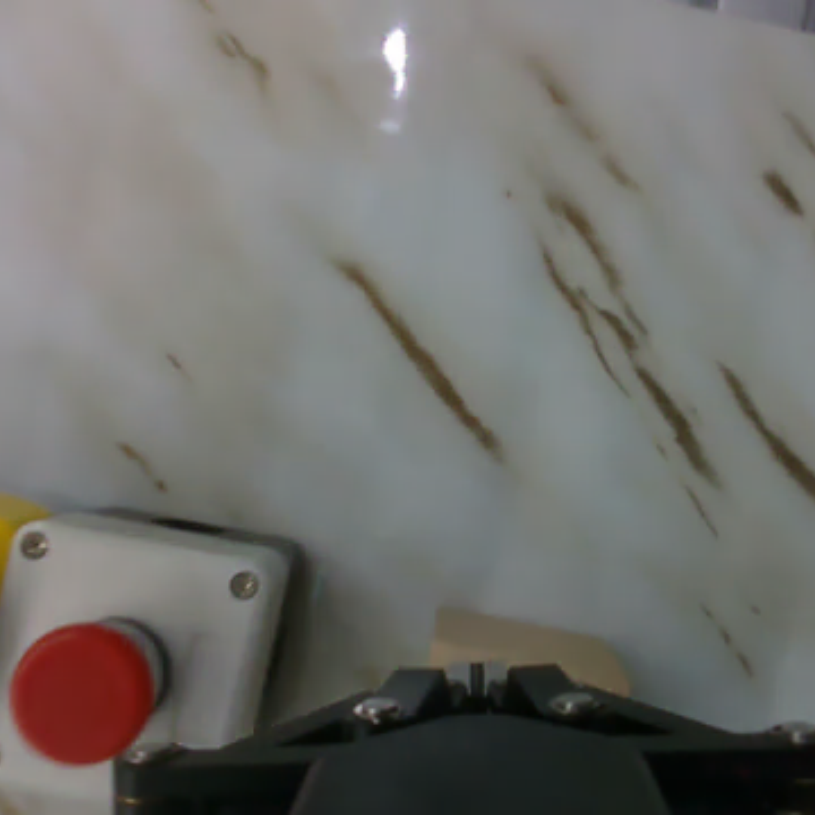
Operator: Does the width of the red button near (84, 691) exceed 60 mm? Write 1 for yes and 0 for no.
Robot: 0
Operator: Without touching the camera, which way should the red button near (84, 691) be moved sideways so that it's centred horizontally in the frame?
Robot: Right.
